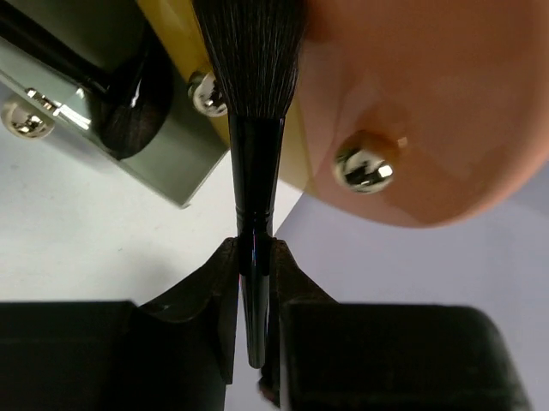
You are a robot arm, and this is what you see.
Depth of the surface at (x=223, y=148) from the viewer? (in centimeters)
~25.8 centimeters
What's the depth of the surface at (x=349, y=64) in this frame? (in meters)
~0.095 meters
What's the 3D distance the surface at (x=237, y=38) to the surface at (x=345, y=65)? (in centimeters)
~3.3 centimeters
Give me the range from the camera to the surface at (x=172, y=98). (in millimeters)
~250 millimeters
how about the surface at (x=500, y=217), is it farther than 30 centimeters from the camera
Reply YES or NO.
YES
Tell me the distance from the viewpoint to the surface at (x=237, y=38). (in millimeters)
~83 millimeters
